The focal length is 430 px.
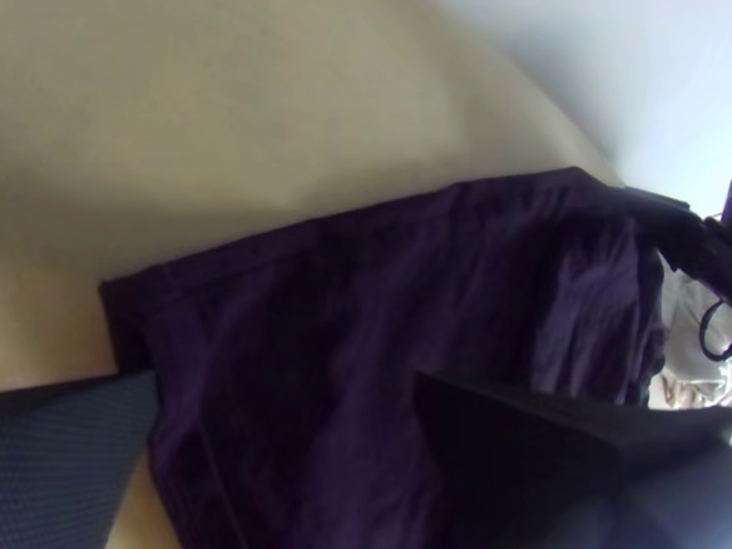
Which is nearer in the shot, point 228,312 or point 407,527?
point 228,312

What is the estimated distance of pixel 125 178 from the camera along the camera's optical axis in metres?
0.137

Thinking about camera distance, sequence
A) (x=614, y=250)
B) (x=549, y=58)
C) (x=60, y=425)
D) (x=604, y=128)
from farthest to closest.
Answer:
(x=604, y=128) → (x=549, y=58) → (x=614, y=250) → (x=60, y=425)

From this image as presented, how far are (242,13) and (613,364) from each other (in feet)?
1.290

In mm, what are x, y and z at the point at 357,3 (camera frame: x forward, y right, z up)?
(250, 2, 181)

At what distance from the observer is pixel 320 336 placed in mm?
167

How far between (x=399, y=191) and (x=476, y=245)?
0.191ft

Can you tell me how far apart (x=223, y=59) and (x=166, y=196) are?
3.04 inches

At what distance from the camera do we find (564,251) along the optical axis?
0.303 m

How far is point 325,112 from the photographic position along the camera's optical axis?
20.6 centimetres

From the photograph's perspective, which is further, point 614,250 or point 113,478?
point 614,250

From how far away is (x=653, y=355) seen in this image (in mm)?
421

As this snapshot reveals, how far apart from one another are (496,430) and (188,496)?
4.09 inches

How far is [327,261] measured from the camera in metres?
0.180

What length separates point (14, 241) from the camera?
0.107 metres

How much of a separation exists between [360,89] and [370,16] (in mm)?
74

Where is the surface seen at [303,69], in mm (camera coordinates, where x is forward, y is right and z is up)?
(204, -29, 106)

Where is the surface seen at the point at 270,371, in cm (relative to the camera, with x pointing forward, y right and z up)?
(15.2, -3.4, -3.6)

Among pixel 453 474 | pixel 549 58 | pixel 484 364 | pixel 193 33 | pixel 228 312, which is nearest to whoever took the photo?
pixel 453 474

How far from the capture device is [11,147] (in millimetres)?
110

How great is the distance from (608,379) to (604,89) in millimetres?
462

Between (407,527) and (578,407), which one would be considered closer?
(578,407)

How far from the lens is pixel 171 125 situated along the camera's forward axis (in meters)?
0.152
